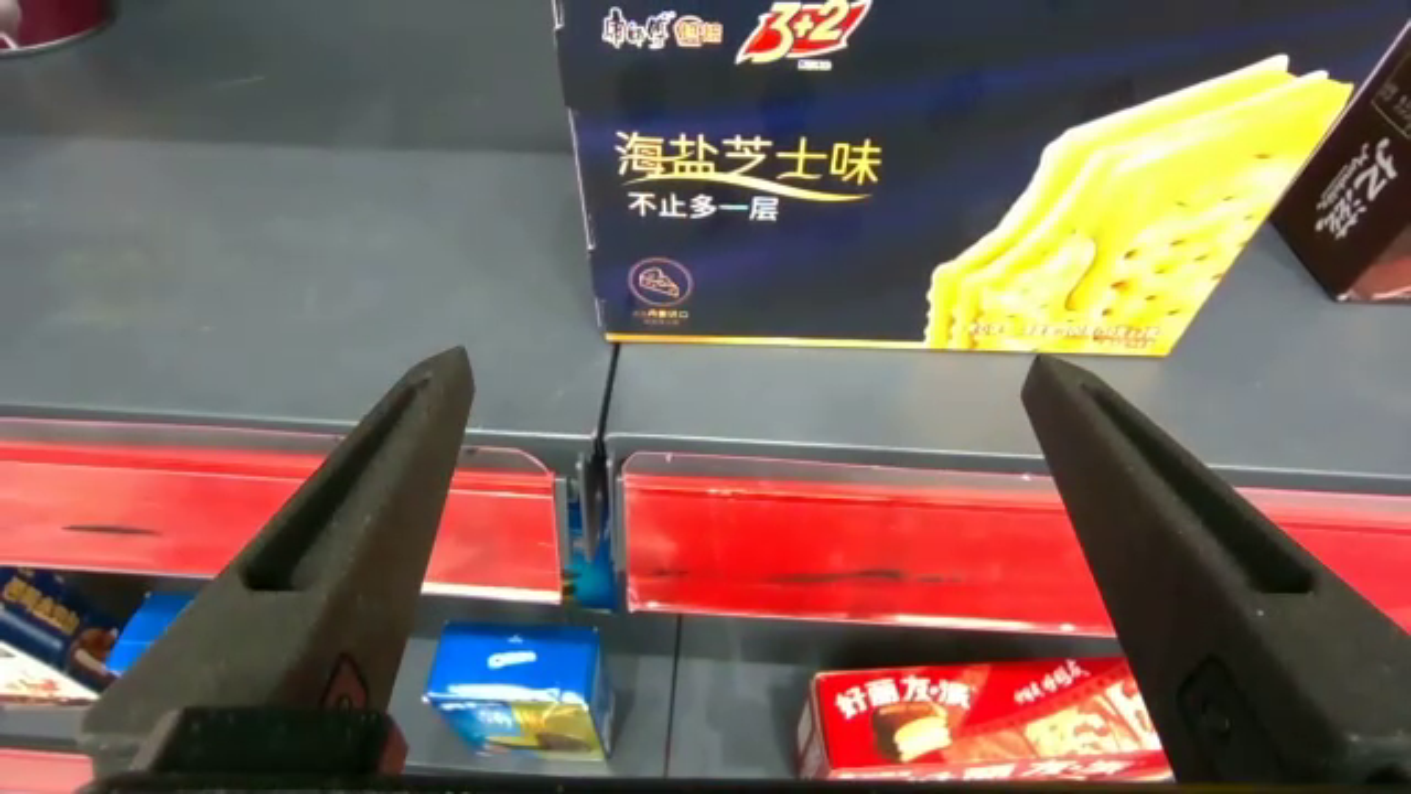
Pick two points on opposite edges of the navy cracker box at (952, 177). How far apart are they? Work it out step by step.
True size ≈ 16.2 cm
Edges: (580, 177), (1293, 177)
Apparent size = 1293 − 580 = 713 px
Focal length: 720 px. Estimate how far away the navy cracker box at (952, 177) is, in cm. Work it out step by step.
Depth = focal length × true size / apparent size = 720 × 16.2 / 713 = 16.4 cm
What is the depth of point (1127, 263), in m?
0.180
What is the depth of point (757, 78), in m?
0.149
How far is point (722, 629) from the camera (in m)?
0.550
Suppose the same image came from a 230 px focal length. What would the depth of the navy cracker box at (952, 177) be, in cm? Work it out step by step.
Depth = focal length × true size / apparent size = 230 × 16.2 / 713 = 5.2 cm
